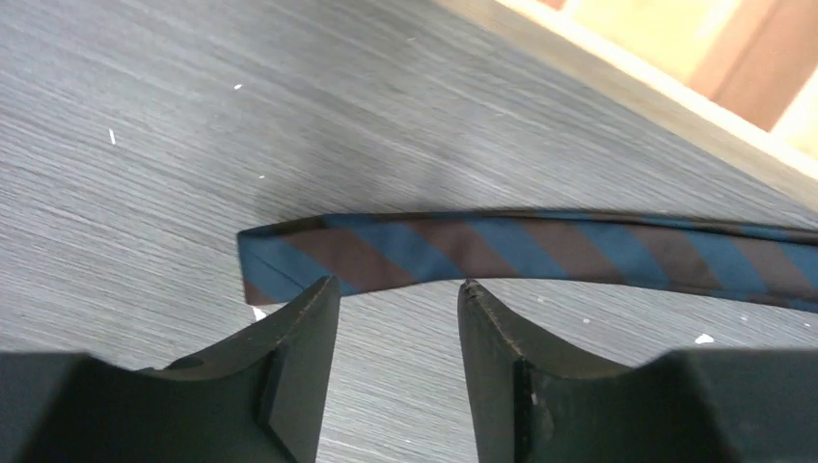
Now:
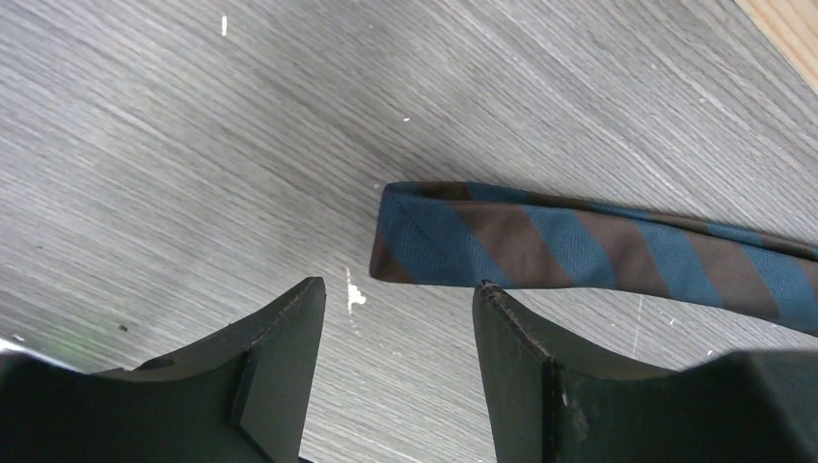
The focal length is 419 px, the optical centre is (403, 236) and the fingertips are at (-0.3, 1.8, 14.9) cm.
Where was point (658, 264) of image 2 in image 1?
[499, 252]
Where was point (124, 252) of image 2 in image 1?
[82, 309]
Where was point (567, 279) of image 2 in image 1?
[410, 278]
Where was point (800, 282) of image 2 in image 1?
[635, 248]
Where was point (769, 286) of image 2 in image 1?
[607, 255]
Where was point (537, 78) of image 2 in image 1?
[355, 126]
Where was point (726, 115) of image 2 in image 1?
[526, 122]
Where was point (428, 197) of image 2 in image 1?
[277, 235]
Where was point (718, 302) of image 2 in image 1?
[562, 274]
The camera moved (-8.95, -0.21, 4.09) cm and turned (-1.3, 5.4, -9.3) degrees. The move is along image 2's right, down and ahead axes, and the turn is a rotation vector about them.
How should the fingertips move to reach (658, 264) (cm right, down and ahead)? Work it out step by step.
Same point in image 1: (499, 252)
Lens distortion: small
Without the rotation = (499, 252) rotated by (1.3, -5.4, 9.3) degrees = (455, 254)
Parallax in x = 455 − 658 = -203 px
Pixels from centre = 455 − 403 = 52 px
Depth = (focal length × move right − pixels from centre × move ahead) / parallax = (419 × (-8.95) − 52 × 4.09) / (-203) = (-3750.05 − 212.68) / (-203) = -3962.73 / (-203) = 19.5 cm
Right of the camera = (x − centre x) × depth / focal length = (658 − 403) × 19.5 / 419 = 11.9 cm
Down from the camera = (y − centre y) × depth / focal length = (264 − 236) × 19.5 / 419 = 1.3 cm
Offset = (right, down, depth) − fingertips = (11.9, 1.3, 19.5) − (-0.3, 1.8, 14.9) = (12.2, -0.5, 4.6) cm
Would the fingertips close on that exact spot? no
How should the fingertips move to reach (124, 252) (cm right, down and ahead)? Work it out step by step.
Same point in image 1: (82, 309)
Lens distortion: small
Without the rotation = (82, 309) rotated by (1.3, -5.4, 9.3) degrees = (8, 245)
Parallax in x = 8 − 124 = -116 px
Pixels from centre = 8 − 403 = -395 px
Depth = (focal length × move right − pixels from centre × move ahead) / parallax = (419 × (-8.95) − (-395) × 4.09) / (-116) = (-3750.05 − (-1615.55)) / (-116) = -2134.5 / (-116) = 18.4 cm
Right of the camera = (x − centre x) × depth / focal length = (124 − 403) × 18.4 / 419 = -12.3 cm
Down from the camera = (y − centre y) × depth / focal length = (252 − 236) × 18.4 / 419 = 0.7 cm
Offset = (right, down, depth) − fingertips = (-12.3, 0.7, 18.4) − (-0.3, 1.8, 14.9) = (-12.0, -1.1, 3.5) cm
Would the fingertips close on that exact spot? no
